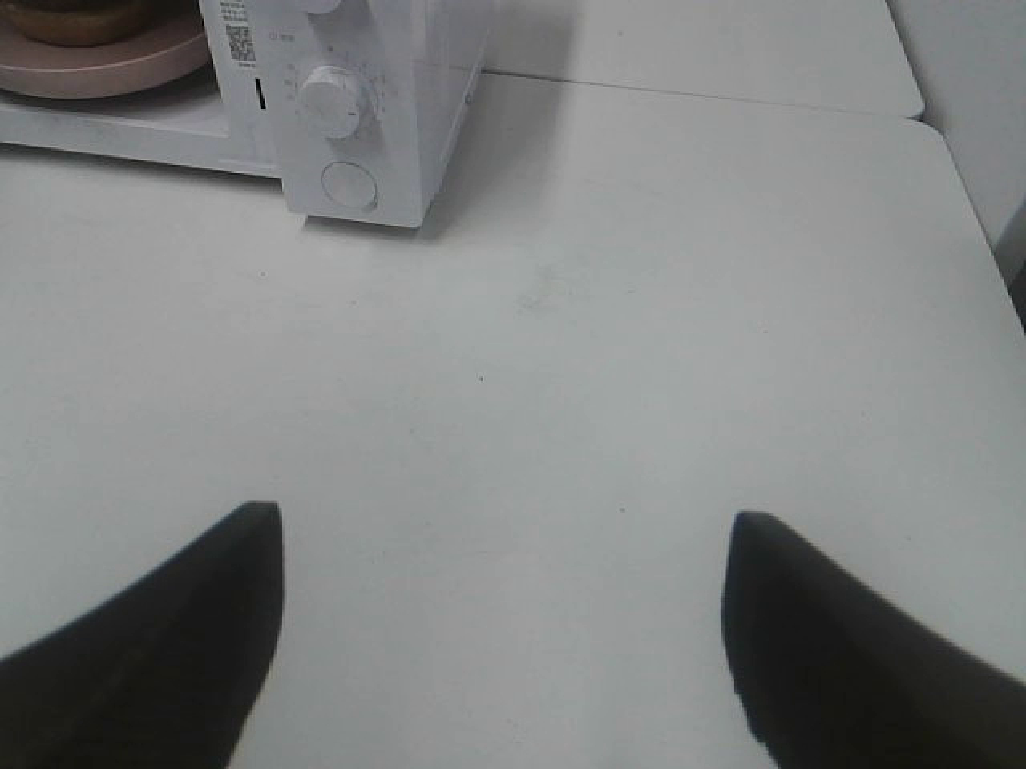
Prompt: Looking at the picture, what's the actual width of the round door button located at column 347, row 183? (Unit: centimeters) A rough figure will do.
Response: I'd estimate 4 cm.

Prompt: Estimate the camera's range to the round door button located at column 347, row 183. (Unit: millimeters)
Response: 511 mm, roughly.

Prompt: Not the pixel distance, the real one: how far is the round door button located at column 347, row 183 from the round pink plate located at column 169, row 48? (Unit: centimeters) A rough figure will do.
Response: The distance is about 17 cm.

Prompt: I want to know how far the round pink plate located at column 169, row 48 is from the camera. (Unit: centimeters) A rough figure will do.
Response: Close to 55 cm.

